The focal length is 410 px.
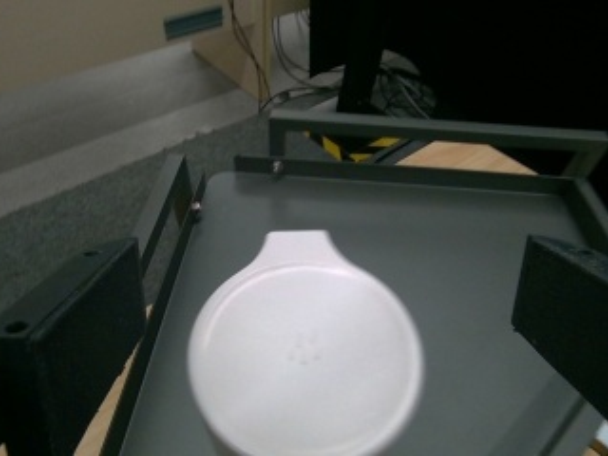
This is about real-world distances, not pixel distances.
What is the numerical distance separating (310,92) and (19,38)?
122.1 centimetres

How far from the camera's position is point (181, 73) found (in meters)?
2.245

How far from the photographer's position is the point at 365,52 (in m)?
1.317

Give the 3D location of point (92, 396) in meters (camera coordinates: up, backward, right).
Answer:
(-0.030, -0.072, -0.038)

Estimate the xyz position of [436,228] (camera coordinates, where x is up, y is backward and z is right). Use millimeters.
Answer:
(-1, -464, 146)

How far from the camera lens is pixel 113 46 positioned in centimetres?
130.9

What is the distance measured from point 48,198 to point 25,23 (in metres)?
0.606

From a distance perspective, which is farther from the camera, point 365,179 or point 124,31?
point 124,31

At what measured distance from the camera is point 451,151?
0.696 meters

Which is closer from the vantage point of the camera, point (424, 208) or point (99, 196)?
point (424, 208)

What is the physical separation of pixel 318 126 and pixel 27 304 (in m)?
0.447

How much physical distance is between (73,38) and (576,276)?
1.493 metres

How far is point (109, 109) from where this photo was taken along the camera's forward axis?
6.351ft

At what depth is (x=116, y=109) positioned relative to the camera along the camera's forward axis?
6.367 feet

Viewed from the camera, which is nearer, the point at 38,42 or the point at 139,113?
the point at 38,42

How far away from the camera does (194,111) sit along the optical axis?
196.6 centimetres

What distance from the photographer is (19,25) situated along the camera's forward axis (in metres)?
1.127
